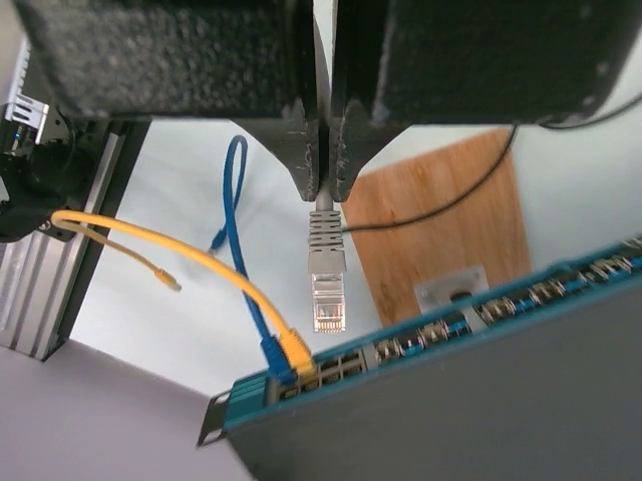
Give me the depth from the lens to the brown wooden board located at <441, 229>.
roughly 51.3 centimetres

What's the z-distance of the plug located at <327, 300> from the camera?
roughly 12.8 centimetres

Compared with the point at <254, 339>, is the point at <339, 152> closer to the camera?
yes

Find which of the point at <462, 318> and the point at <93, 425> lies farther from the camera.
the point at <93, 425>

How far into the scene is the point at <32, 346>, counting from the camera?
roughly 59.2 centimetres

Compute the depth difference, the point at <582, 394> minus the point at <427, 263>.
roughly -29.5 centimetres

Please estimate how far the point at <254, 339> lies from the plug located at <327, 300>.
roughly 48.8 centimetres

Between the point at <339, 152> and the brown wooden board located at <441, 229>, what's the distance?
roughly 44.5 centimetres

